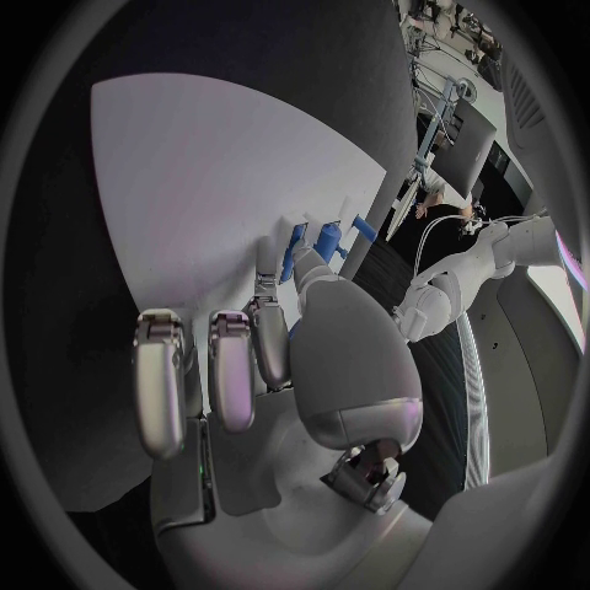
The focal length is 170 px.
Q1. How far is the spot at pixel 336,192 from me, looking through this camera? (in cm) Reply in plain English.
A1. Estimated at 16.0 centimetres.

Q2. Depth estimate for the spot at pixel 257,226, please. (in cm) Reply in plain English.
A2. Close to 10.8 centimetres.

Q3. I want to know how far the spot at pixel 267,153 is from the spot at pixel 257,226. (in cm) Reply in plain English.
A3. Roughly 4.0 centimetres in a straight line.

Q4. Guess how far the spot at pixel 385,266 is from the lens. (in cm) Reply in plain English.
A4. Looks like 184.8 centimetres.

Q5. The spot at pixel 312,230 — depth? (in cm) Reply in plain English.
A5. About 13.9 centimetres from the camera.

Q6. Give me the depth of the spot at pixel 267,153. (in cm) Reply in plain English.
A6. It's about 8.0 centimetres away.

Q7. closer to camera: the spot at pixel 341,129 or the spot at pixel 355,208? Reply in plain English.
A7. The spot at pixel 341,129, I think.

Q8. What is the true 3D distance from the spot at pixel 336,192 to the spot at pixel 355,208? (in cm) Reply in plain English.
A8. Approximately 7.9 centimetres.

